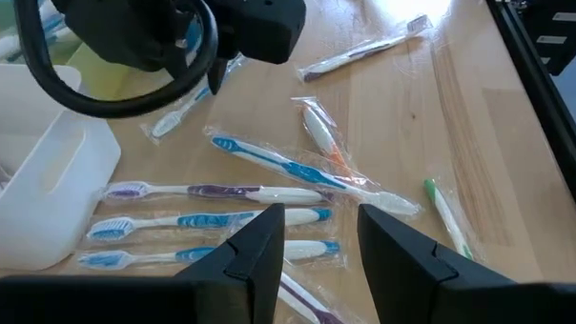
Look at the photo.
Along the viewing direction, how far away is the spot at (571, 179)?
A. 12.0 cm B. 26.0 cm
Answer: B
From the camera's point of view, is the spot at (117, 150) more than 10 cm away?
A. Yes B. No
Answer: A
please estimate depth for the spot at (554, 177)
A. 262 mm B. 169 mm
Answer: A
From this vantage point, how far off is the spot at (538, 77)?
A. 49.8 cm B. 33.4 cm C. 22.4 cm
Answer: B
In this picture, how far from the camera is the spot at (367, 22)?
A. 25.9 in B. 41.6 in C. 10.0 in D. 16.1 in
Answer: D
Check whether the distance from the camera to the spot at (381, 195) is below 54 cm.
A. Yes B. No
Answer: A
